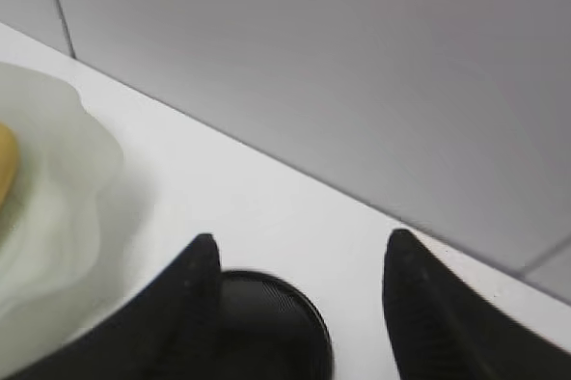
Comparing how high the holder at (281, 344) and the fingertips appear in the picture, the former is lower.
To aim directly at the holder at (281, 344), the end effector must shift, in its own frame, down.
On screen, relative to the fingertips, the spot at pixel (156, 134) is higher.
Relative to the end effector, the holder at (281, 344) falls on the left.
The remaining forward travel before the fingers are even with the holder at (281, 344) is 10.5 centimetres.
